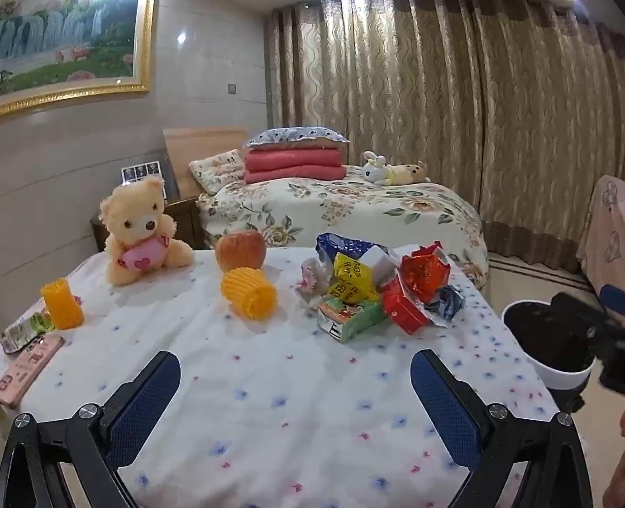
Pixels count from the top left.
Is the teddy bear at pixel column 140, row 232 nearer than 20 centimeters to the camera or not?
no
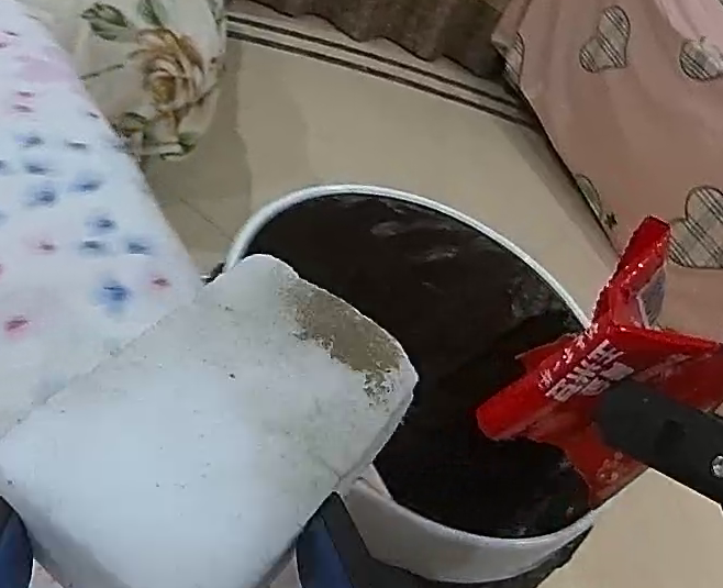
Is the trash bin at pixel column 423, row 530 nearer than 50 centimeters to the camera or not?
yes
